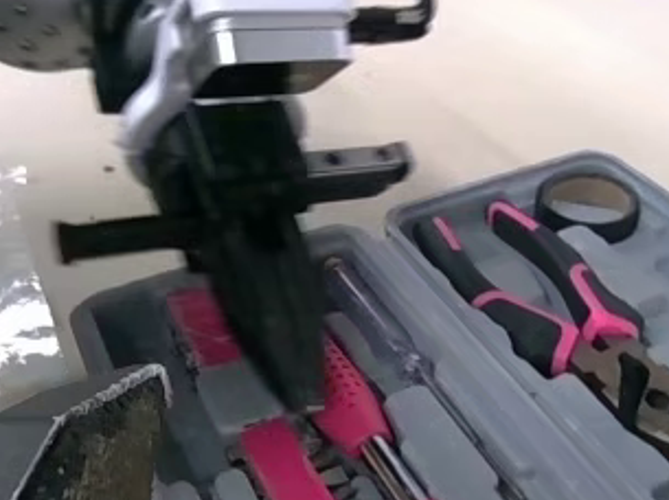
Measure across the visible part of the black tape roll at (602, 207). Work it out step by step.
Actual span ≈ 4.3 cm
Edge pixels: (538, 191), (638, 216)
Span in pixels = √((638 − 538)² + (216 − 191)²) = 103 px
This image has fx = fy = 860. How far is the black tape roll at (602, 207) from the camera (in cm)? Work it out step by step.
Depth = focal length × actual span / span in pixels = 860 × 4.3 / 103 = 35.9 cm
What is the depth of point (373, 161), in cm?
29.9
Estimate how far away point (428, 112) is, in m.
0.475
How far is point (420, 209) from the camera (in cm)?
35.9
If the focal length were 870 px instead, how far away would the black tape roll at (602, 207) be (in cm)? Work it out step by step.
Depth = focal length × actual span / span in pixels = 870 × 4.3 / 103 = 36.3 cm
